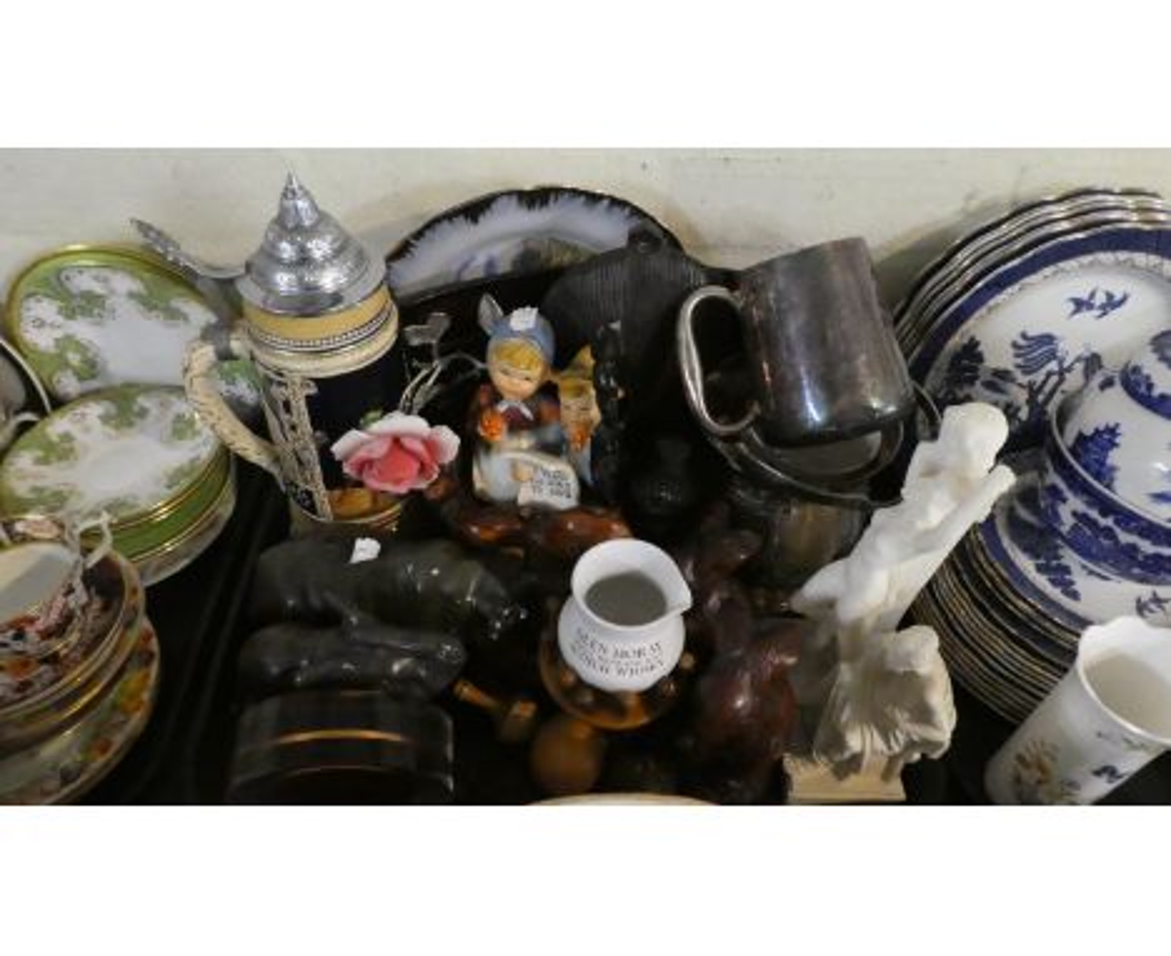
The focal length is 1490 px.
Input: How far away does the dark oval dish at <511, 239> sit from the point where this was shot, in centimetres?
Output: about 106.7cm
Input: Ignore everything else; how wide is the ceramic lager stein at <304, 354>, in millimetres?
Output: about 134mm
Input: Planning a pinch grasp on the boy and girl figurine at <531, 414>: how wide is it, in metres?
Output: about 0.082m
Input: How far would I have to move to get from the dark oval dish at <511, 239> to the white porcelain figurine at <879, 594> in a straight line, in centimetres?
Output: about 38.0cm
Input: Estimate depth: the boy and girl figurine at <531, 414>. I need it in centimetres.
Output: about 97.0cm
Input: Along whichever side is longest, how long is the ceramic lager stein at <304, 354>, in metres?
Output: about 0.216m
